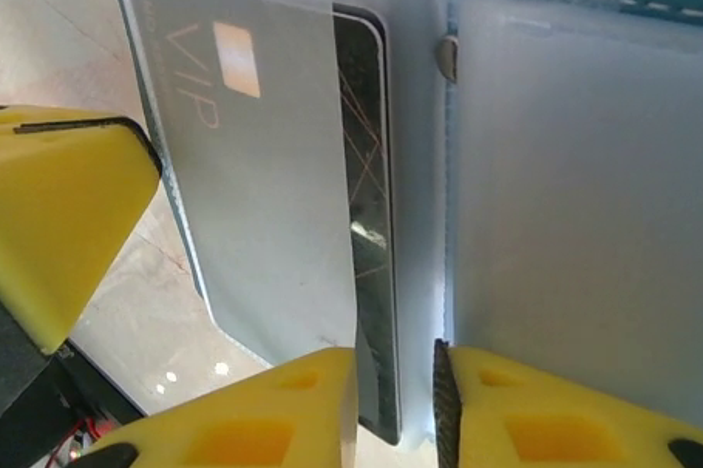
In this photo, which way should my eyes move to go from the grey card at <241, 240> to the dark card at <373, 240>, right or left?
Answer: right
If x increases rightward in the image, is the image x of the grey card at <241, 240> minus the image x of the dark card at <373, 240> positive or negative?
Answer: negative
